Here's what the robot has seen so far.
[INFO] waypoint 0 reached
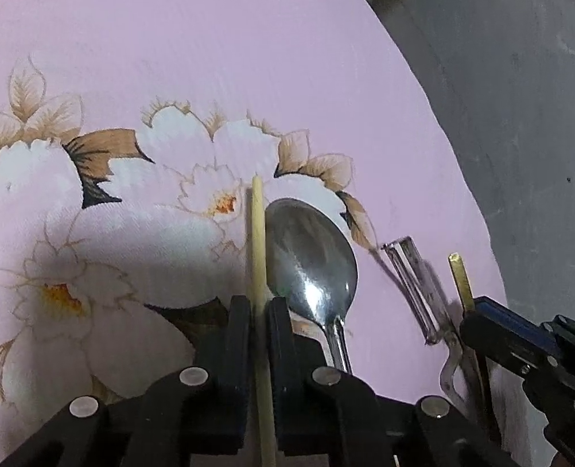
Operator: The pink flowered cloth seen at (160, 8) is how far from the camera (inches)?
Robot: 6.0
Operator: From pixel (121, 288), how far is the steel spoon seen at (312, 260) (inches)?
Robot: 2.9
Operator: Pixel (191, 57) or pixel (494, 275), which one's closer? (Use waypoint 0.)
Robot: pixel (191, 57)
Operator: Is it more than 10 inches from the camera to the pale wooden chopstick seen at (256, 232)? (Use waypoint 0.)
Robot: No.
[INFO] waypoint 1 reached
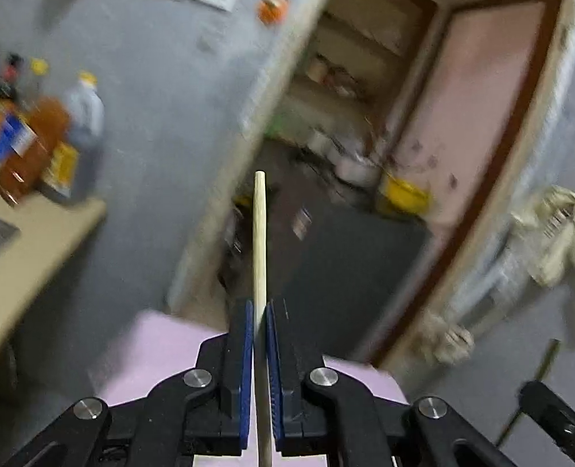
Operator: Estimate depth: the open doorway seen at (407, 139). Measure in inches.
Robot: 70.5
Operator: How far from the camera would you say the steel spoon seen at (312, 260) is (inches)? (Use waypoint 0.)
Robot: 5.6
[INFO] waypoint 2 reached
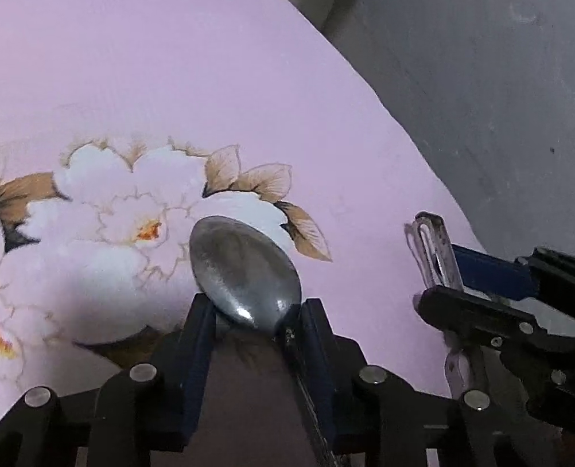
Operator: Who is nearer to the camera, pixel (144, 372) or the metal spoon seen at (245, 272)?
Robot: pixel (144, 372)
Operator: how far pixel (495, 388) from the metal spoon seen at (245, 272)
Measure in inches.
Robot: 5.5
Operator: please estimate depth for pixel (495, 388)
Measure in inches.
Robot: 5.8
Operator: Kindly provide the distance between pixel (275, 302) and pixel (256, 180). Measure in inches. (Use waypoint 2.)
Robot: 2.5
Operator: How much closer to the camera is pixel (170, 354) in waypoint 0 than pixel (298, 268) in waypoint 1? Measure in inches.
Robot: 44.8
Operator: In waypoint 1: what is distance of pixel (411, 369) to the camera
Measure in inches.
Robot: 41.3
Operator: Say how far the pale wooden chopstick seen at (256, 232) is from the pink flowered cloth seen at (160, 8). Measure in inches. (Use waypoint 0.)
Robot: 5.2
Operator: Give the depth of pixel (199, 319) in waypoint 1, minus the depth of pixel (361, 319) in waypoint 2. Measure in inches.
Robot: 60.9
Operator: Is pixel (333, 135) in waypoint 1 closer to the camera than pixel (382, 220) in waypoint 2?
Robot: No.
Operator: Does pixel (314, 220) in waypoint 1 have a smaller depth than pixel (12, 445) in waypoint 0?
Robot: No.
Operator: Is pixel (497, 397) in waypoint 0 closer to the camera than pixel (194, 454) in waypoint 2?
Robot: No.
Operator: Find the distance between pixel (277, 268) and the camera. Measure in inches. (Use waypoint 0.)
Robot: 5.4
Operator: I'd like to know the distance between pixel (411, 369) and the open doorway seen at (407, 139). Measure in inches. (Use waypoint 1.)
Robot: 48.2
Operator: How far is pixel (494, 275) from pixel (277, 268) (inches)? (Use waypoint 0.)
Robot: 6.6
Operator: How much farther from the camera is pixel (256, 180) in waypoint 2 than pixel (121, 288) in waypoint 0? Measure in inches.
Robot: 2.1
